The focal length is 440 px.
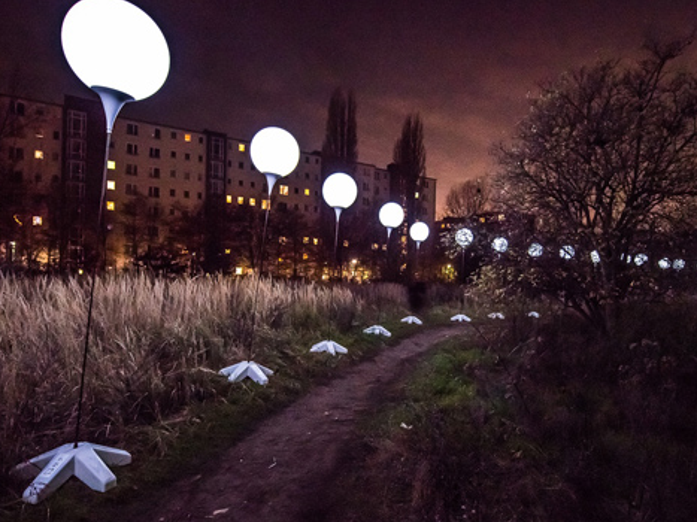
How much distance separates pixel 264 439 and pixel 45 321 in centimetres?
280

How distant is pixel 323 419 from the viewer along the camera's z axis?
4821 mm

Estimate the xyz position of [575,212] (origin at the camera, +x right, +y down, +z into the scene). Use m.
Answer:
(3.72, -0.78, 6.83)

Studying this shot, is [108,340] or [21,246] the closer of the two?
[108,340]

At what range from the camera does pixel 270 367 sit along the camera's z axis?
6.23 meters

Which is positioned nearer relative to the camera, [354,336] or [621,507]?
[621,507]

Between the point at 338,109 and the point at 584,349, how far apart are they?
3973 centimetres

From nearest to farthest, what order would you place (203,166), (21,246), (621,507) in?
(621,507), (21,246), (203,166)

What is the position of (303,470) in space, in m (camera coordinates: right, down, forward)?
(-0.35, 1.74, 3.58)

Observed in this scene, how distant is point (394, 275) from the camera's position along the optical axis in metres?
21.5

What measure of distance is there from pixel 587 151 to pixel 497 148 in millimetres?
1452

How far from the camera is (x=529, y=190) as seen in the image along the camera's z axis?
22.5ft

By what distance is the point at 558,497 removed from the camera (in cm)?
265

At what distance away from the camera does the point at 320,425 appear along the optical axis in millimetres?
4635

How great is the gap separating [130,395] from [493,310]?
10.9 metres

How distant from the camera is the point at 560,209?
677 cm

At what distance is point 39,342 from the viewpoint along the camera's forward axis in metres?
4.60

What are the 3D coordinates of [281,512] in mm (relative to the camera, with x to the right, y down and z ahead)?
(-440, 1706, 2946)

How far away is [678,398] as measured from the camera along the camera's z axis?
4059 mm

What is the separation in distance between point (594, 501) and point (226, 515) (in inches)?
95.5

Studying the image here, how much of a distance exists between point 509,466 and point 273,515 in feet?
5.56

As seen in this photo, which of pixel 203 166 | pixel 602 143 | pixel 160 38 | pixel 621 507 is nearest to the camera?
pixel 621 507

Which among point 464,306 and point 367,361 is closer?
point 367,361
